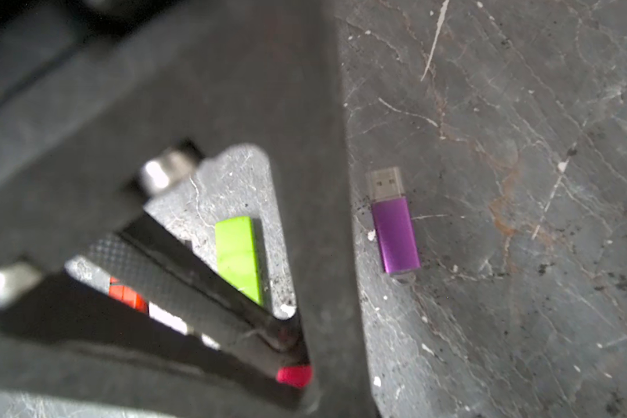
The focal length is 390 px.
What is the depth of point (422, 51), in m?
0.209
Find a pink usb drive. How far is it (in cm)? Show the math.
Pixel: (386, 188)
Edges: (381, 169), (402, 272)
Size in the image = sqrt((402 - 381)**2 + (272 - 169)**2) = 105 px
True size ~ 4.8 cm
Depth = focal length * true size / size in the image = 390 * 4.8 / 105 = 17.8 cm
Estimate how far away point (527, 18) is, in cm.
20.6
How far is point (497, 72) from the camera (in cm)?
20.2
